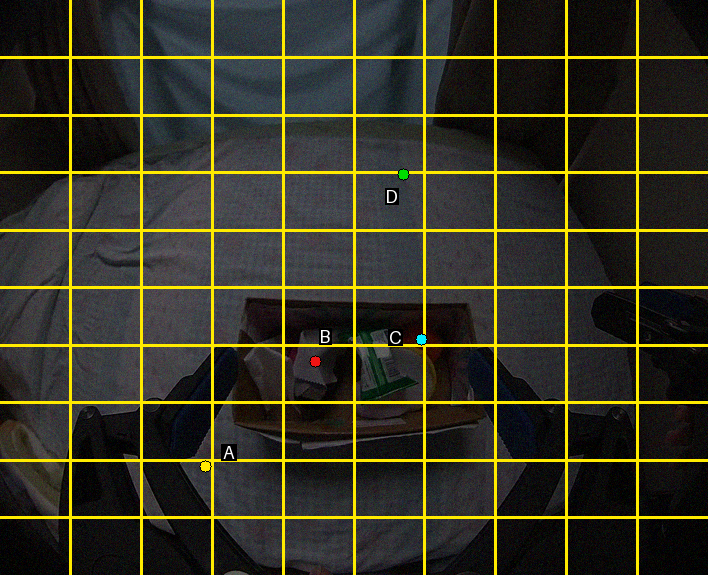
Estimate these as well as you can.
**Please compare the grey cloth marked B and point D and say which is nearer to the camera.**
the grey cloth marked B

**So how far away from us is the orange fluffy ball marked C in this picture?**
approx. 37.6 cm

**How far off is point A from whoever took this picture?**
approx. 30.4 cm

